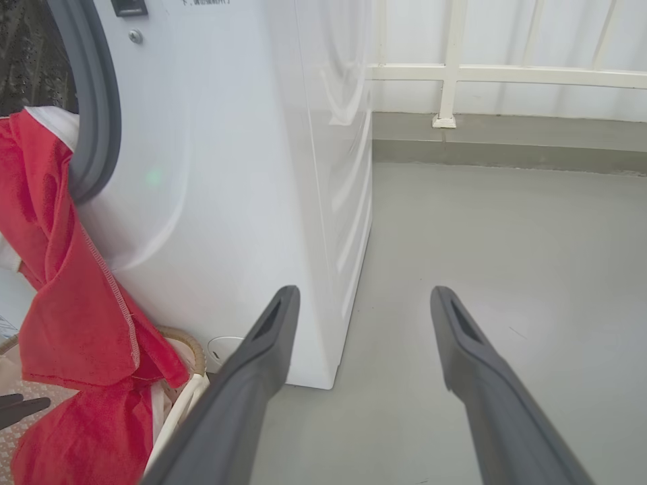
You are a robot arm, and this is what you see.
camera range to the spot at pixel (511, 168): 860 mm
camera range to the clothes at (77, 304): 330 mm
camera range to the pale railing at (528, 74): 850 mm
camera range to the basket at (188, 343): 375 mm
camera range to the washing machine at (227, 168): 242 mm
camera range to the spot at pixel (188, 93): 219 mm
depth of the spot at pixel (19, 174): 319 mm
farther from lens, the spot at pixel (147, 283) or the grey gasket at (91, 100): the spot at pixel (147, 283)
